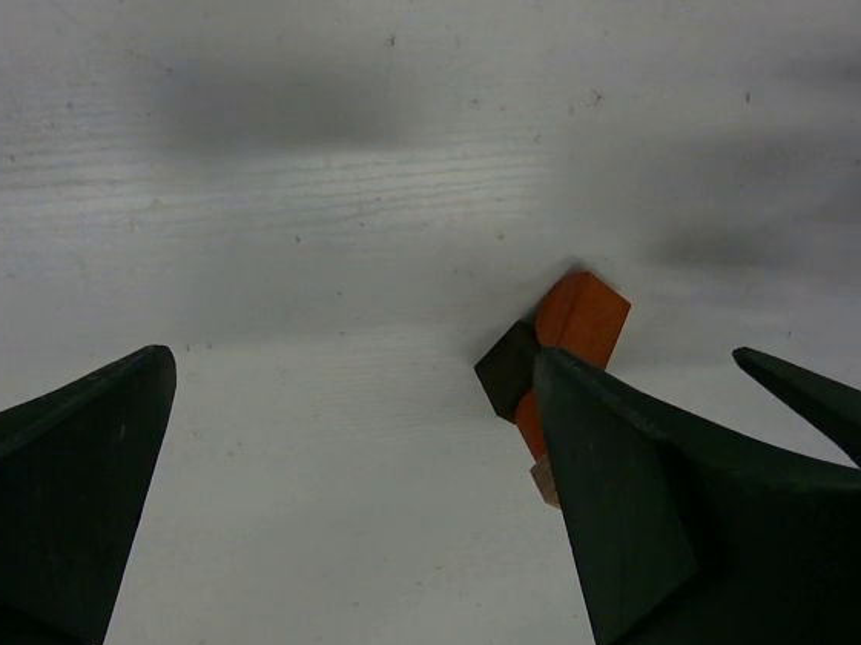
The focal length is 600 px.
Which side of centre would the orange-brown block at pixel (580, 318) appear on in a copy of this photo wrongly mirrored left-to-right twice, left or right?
right
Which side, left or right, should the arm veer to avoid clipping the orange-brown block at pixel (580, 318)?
left
